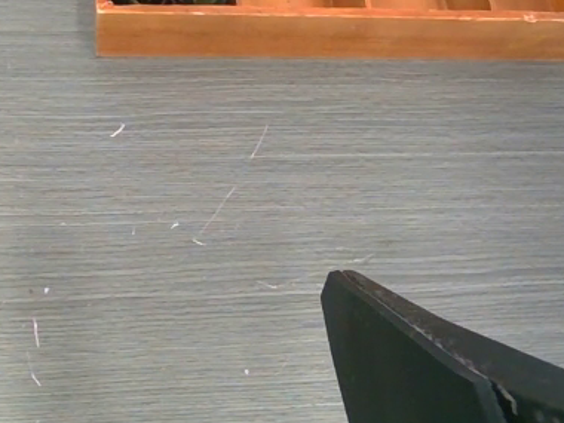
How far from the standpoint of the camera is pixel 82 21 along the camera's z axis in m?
0.42

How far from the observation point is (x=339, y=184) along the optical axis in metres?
0.43

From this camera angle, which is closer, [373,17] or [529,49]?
[373,17]

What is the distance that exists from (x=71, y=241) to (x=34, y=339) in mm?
62

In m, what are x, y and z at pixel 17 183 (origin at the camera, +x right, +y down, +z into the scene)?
(-0.162, -0.017, 0.372)

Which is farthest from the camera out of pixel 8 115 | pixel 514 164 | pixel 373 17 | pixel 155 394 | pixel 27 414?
pixel 514 164

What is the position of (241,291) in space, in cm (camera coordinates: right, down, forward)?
(-2.6, 4.8, 38.9)

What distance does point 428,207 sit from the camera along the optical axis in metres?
0.44

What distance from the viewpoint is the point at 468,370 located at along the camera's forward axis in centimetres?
9.4

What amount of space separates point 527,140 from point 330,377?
0.729ft

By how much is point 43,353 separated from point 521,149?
1.129 ft

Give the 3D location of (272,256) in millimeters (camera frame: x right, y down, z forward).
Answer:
(-8, 27, 402)

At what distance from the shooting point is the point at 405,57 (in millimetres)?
477

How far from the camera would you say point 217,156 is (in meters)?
0.41

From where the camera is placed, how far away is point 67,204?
1.235 feet

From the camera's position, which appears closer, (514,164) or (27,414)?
(27,414)

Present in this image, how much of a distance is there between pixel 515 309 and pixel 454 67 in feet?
0.57

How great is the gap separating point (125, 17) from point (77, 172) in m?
0.10

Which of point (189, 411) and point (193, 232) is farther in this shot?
point (193, 232)

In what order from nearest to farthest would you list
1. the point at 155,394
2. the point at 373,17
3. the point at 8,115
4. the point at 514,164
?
the point at 155,394 → the point at 8,115 → the point at 373,17 → the point at 514,164

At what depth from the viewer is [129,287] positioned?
0.37 metres

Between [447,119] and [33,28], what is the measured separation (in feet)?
0.95

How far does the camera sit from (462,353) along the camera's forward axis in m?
0.10
